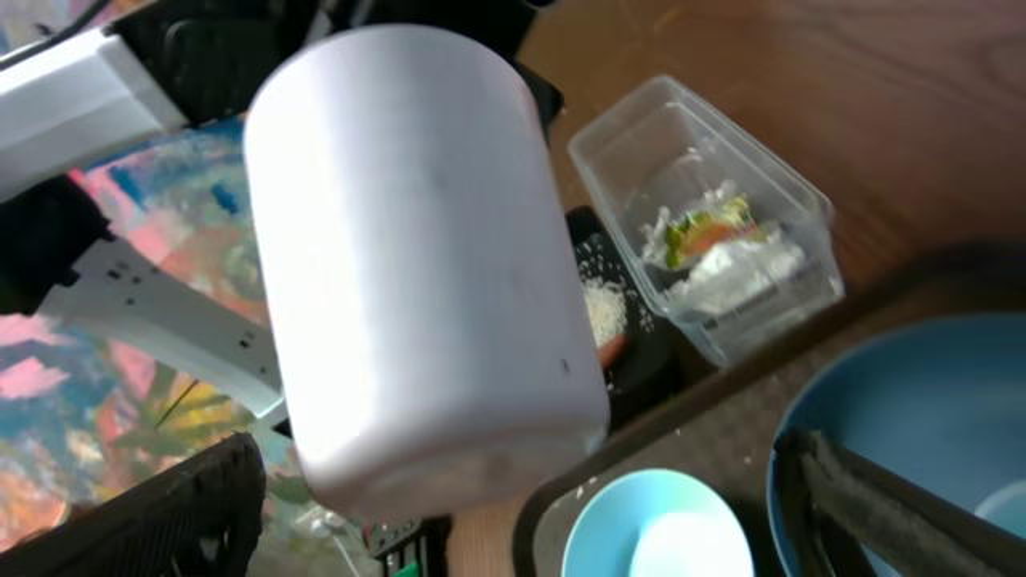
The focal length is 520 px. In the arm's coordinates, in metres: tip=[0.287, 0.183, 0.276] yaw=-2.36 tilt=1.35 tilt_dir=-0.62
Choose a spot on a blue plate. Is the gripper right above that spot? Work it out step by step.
Blue plate: at (917, 401)
Spot straight below the gripper: (507, 476)
Offset right in the image ~ 0.094 m
Offset up in the image ~ 0.138 m
Image right, in the arm's axes = (cos(yaw), sin(yaw)) = (cos(-2.36), sin(-2.36)) = (-0.710, -0.704)
Image up, in the arm's axes = (-sin(yaw), cos(yaw)) = (0.704, -0.710)
Move = offset right * image right + offset up * image up = 0.094 * (-0.710, -0.704) + 0.138 * (0.704, -0.710) = (0.030, -0.164) m
New position = tip + move = (0.287, 0.183) + (0.030, -0.164) = (0.317, 0.019) m
Distance to move = sqrt(0.030**2 + (-0.164)**2) = 0.167 m
Lined up (within 0.02 m)? 0.167 >= 0.02, so no
